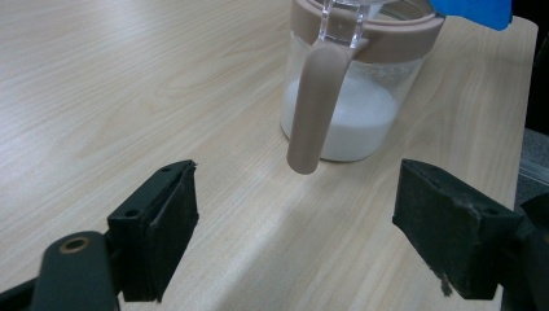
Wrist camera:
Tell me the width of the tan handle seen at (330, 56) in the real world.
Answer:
The real width of the tan handle seen at (330, 56) is roughly 18 mm.
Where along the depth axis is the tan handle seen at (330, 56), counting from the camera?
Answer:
In camera coordinates, the tan handle seen at (330, 56) has a depth of 114 mm.
